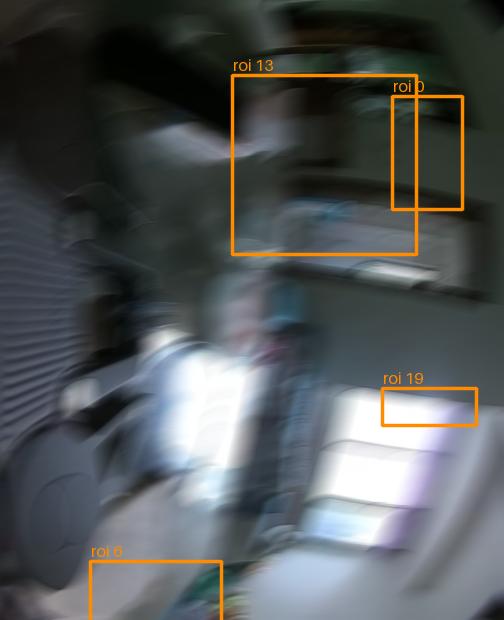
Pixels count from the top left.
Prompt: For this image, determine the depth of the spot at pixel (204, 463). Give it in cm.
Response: It's 49.9 centimetres away.

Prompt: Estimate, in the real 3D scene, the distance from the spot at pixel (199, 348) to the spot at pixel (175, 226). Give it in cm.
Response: Best guess: 18.5 centimetres.

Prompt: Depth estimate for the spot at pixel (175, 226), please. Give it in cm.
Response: Maybe 30.8 centimetres.

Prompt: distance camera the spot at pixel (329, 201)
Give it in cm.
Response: Somewhere near 232.0 centimetres.

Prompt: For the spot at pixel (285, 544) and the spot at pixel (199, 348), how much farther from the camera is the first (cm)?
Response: About 205.9 centimetres.

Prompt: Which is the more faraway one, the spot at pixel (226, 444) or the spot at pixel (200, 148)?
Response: The spot at pixel (226, 444) is the farther one.

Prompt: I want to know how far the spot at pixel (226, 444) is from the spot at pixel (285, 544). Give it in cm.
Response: About 312.4 centimetres apart.

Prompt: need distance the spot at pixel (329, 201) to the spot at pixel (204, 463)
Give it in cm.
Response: Best guess: 240.9 centimetres.

